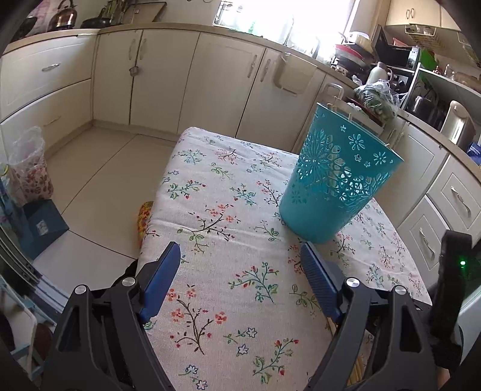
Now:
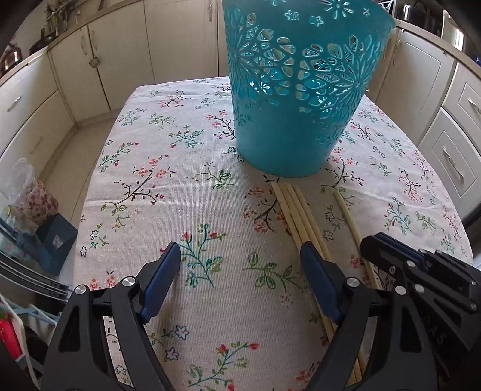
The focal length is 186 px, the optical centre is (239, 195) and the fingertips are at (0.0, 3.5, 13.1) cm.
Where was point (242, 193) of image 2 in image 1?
[286, 247]
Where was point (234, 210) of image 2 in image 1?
[282, 257]
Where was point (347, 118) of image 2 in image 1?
[358, 212]
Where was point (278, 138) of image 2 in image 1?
[318, 218]
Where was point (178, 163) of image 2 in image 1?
[242, 215]
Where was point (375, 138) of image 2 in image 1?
[366, 222]
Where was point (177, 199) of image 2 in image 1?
[245, 242]
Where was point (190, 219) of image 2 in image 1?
[255, 258]
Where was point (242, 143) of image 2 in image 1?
[289, 213]
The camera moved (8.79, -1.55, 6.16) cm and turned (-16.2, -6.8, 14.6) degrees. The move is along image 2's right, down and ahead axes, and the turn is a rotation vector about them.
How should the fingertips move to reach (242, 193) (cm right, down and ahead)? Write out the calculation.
In image 1: (286, 247)
Lens distortion: small
Corrected for the turn = (286, 247) rotated by (16.2, 6.8, -14.6) degrees = (314, 178)
Shift in x = 314 − 242 = 72 px
Pixels from centre = 314 − 239 = 75 px
Depth = (focal length × move right − pixels from centre × move ahead) / shift = (186 × 8.79 − 75 × 6.16) / 72 = (1634.94 − 462) / 72 = 1172.94 / 72 = 16.3 cm
Right of the camera = (x − centre x) × depth / focal length = (242 − 239) × 16.3 / 186 = 0.3 cm
Down from the camera = (y − centre y) × depth / focal length = (193 − 195) × 16.3 / 186 = -0.2 cm
Offset = (right, down, depth) − fingertips = (0.3, -0.2, 16.3) − (0.0, 3.5, 13.1) = (0.3, -3.7, 3.2) cm
Would closing now pinch that exact spot? no
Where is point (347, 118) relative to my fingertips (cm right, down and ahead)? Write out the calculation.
In image 1: (358, 212)
Lens distortion: too large to triangulate
Depth by eye ≈ 11.8 cm
Right of the camera ≈ 8.5 cm
Down from the camera ≈ -6.1 cm
Offset = (right, down, depth) − fingertips = (8.5, -6.1, 11.8) − (0.0, 3.5, 13.1) = (8.5, -9.6, -1.3) cm
Would closing now pinch that exact spot? no
